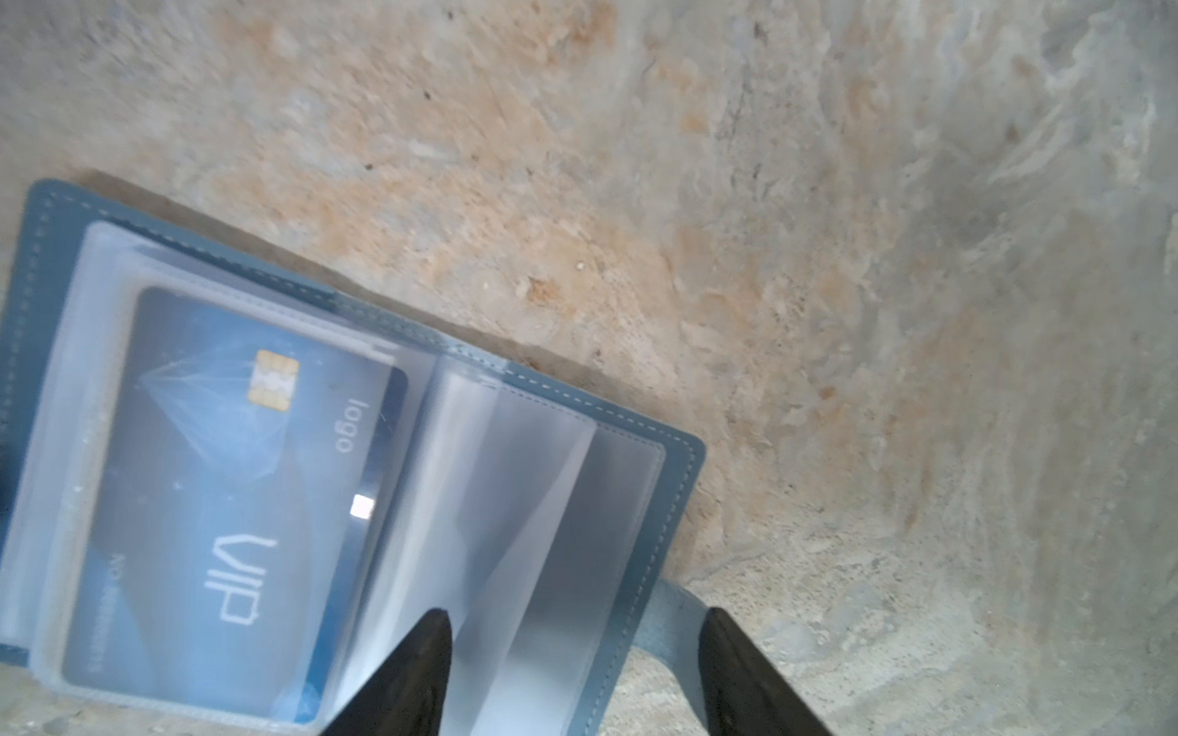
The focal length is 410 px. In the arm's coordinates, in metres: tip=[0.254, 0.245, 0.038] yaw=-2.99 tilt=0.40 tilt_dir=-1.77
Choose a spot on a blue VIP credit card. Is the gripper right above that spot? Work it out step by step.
Blue VIP credit card: at (235, 485)
Spot straight below the gripper: (553, 586)
Gap right in the picture ≈ -0.072 m
Gap up in the picture ≈ 0.032 m
Picture right, in the arm's axes = (cos(yaw), sin(yaw)) = (cos(-2.99), sin(-2.99)) = (-0.989, -0.151)
Picture up, in the arm's axes = (-sin(yaw), cos(yaw)) = (0.151, -0.989)
Move = gap right × picture right + gap up × picture up = -0.072 × (-0.989, -0.151) + 0.032 × (0.151, -0.989) = (0.076, -0.021) m
Goal = tip + move = (0.254, 0.245) + (0.076, -0.021) = (0.330, 0.224) m
Length of the move = √(0.076² + (-0.021)²) = 0.079 m
Lined up (within 0.02 m)? 0.079 ≥ 0.02, so no
